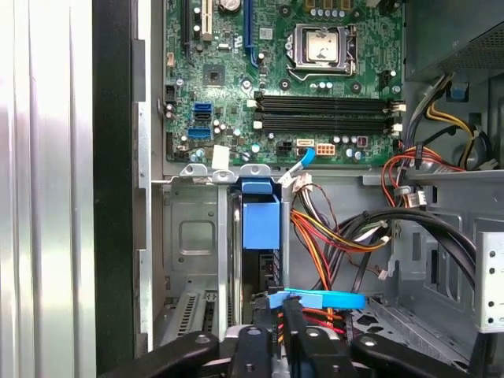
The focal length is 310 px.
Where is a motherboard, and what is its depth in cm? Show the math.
Location: (272, 79)
Opposite edges: (164, 83), (401, 83)
Size in pixels = 401 - 164 = 237 px
Physical size: about 24.8 cm
Depth = focal length * physical size / size in pixels = 310 * 24.8 / 237 = 32.4 cm
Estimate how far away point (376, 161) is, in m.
0.33
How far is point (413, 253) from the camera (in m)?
0.29
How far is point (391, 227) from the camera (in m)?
0.29
